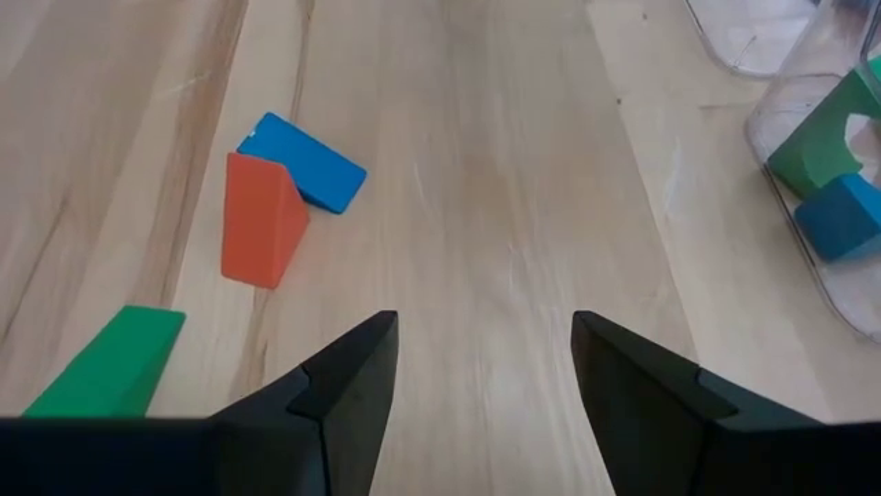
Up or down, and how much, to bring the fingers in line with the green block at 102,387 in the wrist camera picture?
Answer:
Approximately 56 millimeters down.
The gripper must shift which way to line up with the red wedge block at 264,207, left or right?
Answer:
From what I can see, left.
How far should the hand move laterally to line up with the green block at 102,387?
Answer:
Around 144 millimeters left.
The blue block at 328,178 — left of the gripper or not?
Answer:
Yep
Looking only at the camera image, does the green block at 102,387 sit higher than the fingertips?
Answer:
Nope.
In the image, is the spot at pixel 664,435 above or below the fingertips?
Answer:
In the image, the spot at pixel 664,435 is below the fingertips.
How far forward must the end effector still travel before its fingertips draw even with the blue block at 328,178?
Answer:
That'd be 127 millimeters.
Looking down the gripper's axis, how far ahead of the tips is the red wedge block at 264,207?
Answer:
I'd say 95 millimeters.
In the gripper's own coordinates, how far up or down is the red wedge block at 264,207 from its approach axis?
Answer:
Move 4 millimeters up.
